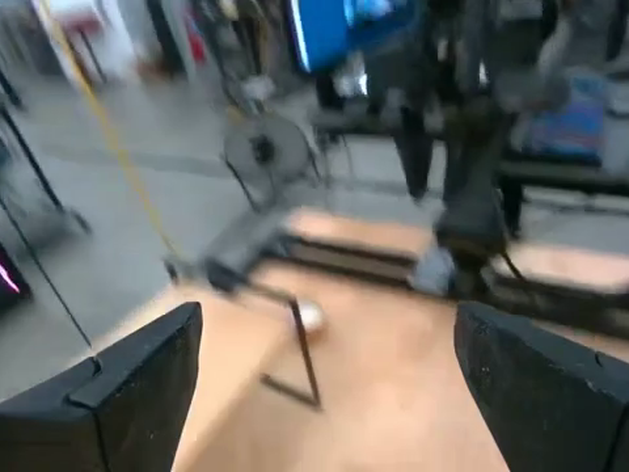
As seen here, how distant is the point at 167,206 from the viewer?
9.757 feet

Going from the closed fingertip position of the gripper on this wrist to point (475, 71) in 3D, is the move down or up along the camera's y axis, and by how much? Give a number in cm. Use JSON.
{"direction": "up", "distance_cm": 15.2}

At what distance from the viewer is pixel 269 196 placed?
285.7 centimetres

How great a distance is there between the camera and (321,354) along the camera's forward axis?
610mm

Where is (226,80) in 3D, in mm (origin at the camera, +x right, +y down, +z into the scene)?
(-995, -1735, 4686)

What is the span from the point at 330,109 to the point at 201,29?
12.431 ft

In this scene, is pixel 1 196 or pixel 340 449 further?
pixel 1 196

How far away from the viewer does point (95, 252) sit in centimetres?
258.0

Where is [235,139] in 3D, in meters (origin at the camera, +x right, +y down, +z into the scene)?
(-0.496, -0.597, 2.609)

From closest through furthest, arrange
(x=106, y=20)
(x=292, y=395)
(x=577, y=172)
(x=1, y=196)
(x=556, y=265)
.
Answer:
(x=292, y=395) < (x=556, y=265) < (x=577, y=172) < (x=1, y=196) < (x=106, y=20)

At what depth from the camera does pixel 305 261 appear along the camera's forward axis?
78.0 centimetres

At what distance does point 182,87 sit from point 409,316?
5819 mm

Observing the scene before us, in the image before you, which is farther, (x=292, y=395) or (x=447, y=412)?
(x=292, y=395)

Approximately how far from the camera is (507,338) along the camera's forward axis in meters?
0.09

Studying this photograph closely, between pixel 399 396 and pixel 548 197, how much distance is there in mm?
529

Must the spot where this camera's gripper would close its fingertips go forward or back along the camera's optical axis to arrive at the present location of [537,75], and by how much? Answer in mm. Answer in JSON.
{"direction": "forward", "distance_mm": 198}

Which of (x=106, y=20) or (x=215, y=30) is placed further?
(x=106, y=20)

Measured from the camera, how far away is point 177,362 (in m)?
0.09

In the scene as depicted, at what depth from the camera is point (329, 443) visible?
19.55 inches

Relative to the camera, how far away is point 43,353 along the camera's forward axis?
1.89 meters

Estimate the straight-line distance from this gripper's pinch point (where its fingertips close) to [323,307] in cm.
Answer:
58.9

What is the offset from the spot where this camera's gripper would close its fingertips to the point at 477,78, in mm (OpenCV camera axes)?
(128, -147, 241)

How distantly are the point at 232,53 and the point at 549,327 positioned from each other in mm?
4824

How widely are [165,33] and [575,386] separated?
21.347ft

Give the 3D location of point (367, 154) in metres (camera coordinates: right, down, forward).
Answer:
(0.392, -0.615, 3.237)

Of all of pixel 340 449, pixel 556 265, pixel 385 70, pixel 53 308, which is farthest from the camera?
pixel 53 308

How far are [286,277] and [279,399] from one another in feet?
0.83
